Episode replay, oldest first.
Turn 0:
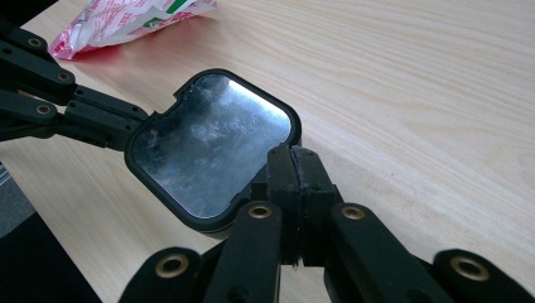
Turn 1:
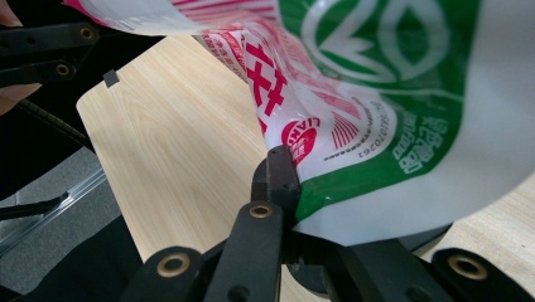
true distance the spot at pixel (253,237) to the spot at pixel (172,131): 28cm
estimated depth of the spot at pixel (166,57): 42cm
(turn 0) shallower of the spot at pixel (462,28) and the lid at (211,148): The lid at (211,148)
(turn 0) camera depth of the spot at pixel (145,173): 13cm
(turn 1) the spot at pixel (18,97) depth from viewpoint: 15cm
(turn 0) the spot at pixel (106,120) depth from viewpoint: 15cm
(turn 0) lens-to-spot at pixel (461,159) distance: 20cm
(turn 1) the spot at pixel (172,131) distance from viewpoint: 31cm
